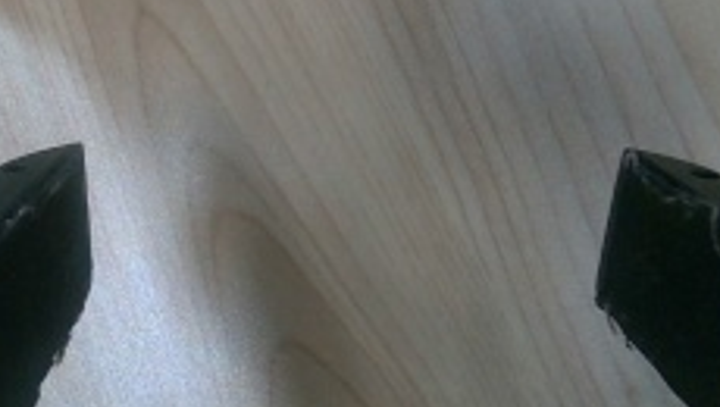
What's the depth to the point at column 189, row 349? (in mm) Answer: 140
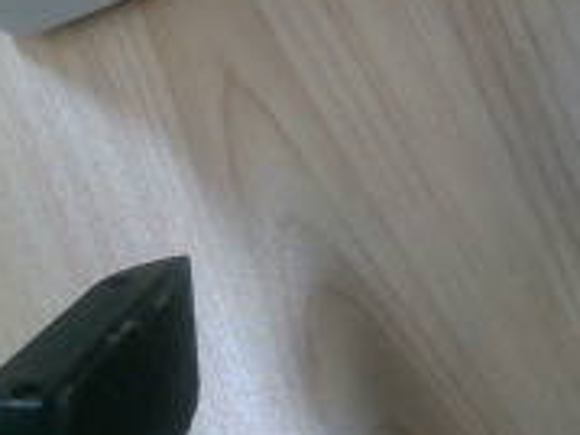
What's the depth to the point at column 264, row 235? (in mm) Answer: 144
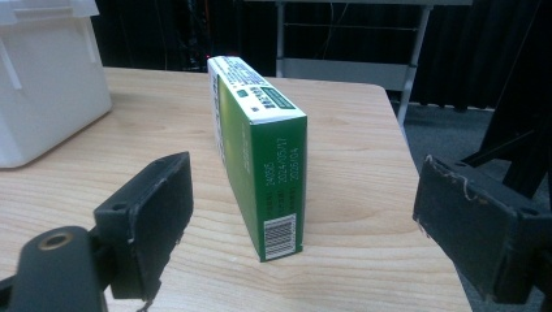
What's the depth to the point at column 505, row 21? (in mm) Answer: 1677
